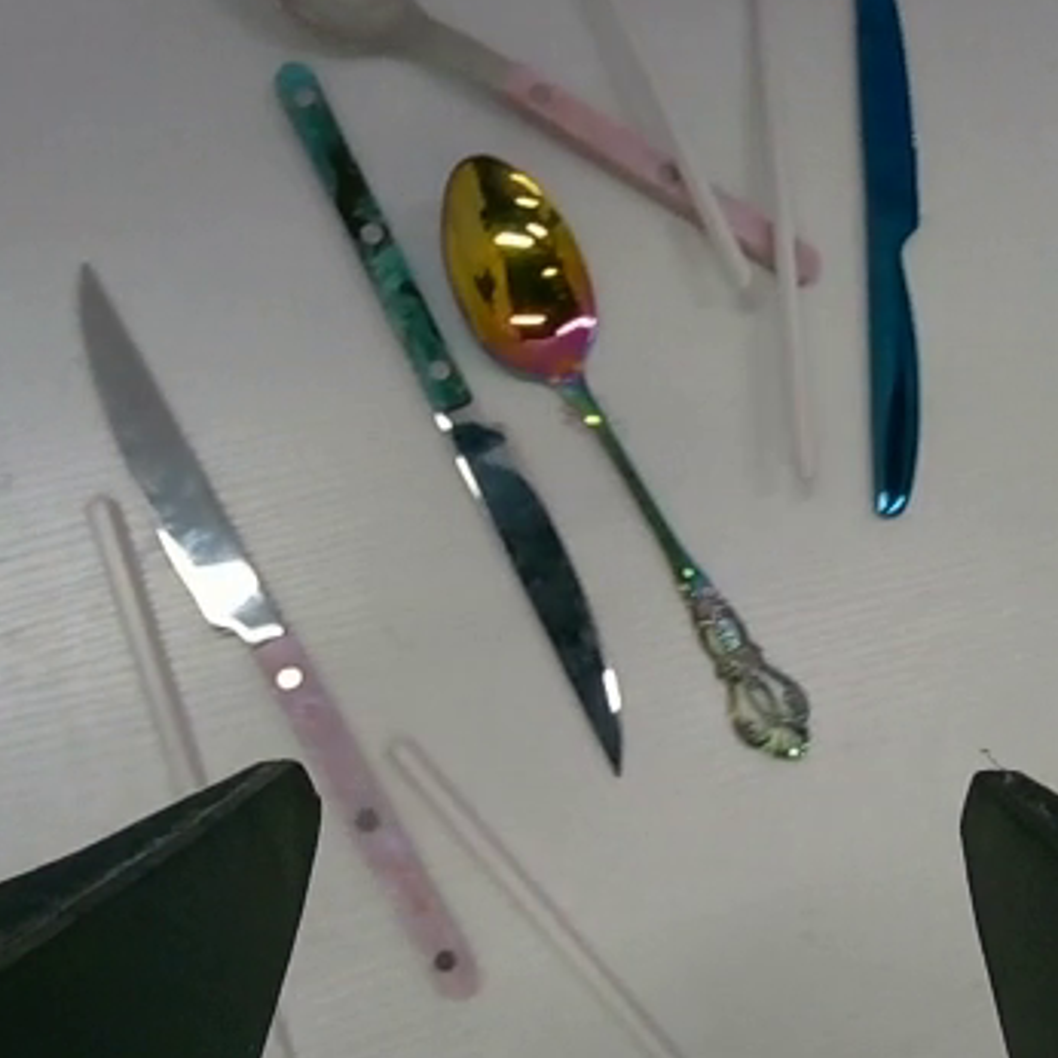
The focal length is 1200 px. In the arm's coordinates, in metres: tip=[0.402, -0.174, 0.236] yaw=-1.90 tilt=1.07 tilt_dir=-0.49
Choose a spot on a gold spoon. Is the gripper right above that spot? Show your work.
Gold spoon: at (518, 267)
Where the gripper would land: (465, 828)
Gap right in the image ≈ 0.006 m
Gap up in the image ≈ 0.159 m
Image right, in the arm's axes = (cos(yaw), sin(yaw)) = (cos(-1.90), sin(-1.90)) = (-0.323, -0.946)
Image up, in the arm's axes = (-sin(yaw), cos(yaw)) = (0.946, -0.323)
Move = gap right × image right + gap up × image up = 0.006 × (-0.323, -0.946) + 0.159 × (0.946, -0.323) = (0.148, -0.057) m
Goal = tip + move = (0.402, -0.174) + (0.148, -0.057) = (0.550, -0.231) m
Length of the move = √(0.148² + (-0.057)²) = 0.159 m
Lined up (within 0.02 m)? 0.159 ≥ 0.02, so no
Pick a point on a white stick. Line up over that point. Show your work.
White stick: at (414, 765)
Where the gripper would land: (465, 828)
Gap right in the image ≈ -0.015 m
Gap up in the image ≈ 0.017 m
Image right, in the arm's axes = (cos(yaw), sin(yaw)) = (cos(-1.90), sin(-1.90)) = (-0.323, -0.946)
Image up, in the arm's axes = (-sin(yaw), cos(yaw)) = (0.946, -0.323)
Move = gap right × image right + gap up × image up = -0.015 × (-0.323, -0.946) + 0.017 × (0.946, -0.323) = (0.021, 0.009) m
Goal = tip + move = (0.402, -0.174) + (0.021, 0.009) = (0.423, -0.165) m
Length of the move = √(0.021² + 0.009²) = 0.023 m
Lined up before the move (within 0.02 m)? 0.023 ≥ 0.02, so no
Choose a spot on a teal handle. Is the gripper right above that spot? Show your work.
Teal handle: at (307, 108)
Where the gripper would land: (465, 828)
Gap right in the image ≈ -0.056 m
Gap up in the image ≈ 0.211 m
Image right, in the arm's axes = (cos(yaw), sin(yaw)) = (cos(-1.90), sin(-1.90)) = (-0.323, -0.946)
Image up, in the arm's axes = (-sin(yaw), cos(yaw)) = (0.946, -0.323)
Move = gap right × image right + gap up × image up = -0.056 × (-0.323, -0.946) + 0.211 × (0.946, -0.323) = (0.218, -0.015) m
Goal = tip + move = (0.402, -0.174) + (0.218, -0.015) = (0.620, -0.189) m
Length of the move = √(0.218² + (-0.015)²) = 0.219 m
Lined up (within 0.02 m)? 0.219 ≥ 0.02, so no
